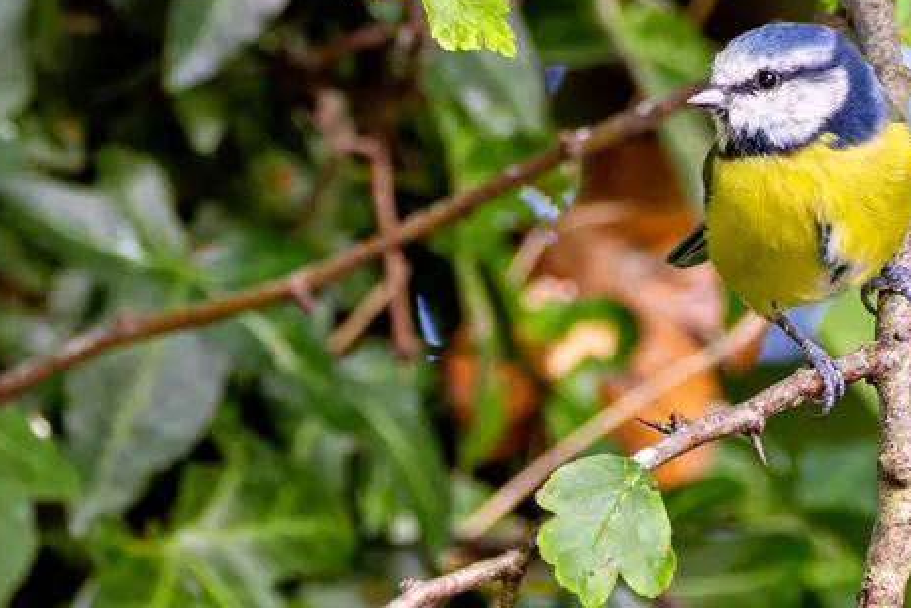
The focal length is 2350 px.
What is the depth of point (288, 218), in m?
0.557
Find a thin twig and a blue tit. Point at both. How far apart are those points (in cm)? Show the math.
Thin twig: at (608, 424), depth ~ 55.5 cm
Blue tit: at (803, 181), depth ~ 44.2 cm
Offset across the image ~ 6.6 cm
Depth offset = 55.5 - 44.2 = 11.3 cm
Straight-line distance = sqrt(offset across the image**2 + depth offset**2) = sqrt(6.6**2 + 11.3**2) = 13.1 cm
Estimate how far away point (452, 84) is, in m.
0.536
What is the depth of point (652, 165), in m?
0.624
